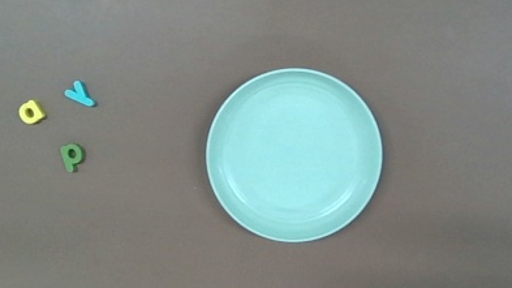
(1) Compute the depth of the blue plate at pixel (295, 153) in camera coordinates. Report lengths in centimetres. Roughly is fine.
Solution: 59 cm, roughly.
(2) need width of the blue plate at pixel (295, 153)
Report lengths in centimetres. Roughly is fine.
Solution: Around 20 cm, I'd say.
